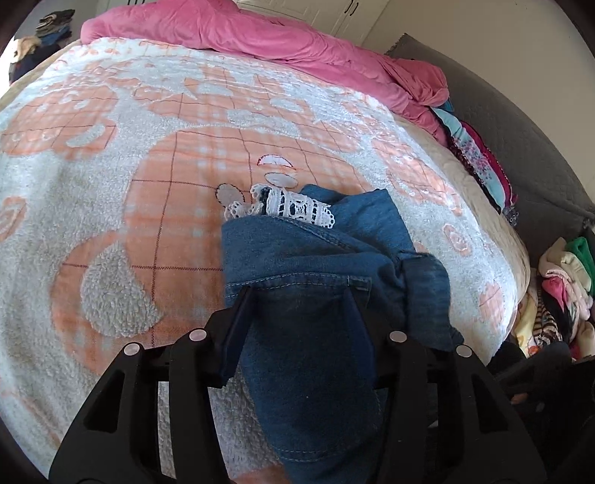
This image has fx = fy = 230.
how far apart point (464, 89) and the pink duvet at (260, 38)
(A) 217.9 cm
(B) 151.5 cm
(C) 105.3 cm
B
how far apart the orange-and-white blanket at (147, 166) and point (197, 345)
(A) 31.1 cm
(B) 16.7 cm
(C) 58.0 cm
B
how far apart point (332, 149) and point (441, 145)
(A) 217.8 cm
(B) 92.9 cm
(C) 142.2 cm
B
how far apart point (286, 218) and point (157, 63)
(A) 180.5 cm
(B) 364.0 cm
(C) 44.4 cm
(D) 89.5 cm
C
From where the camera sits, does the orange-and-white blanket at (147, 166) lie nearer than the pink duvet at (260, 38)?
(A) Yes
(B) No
A
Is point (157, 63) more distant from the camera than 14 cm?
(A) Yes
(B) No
A
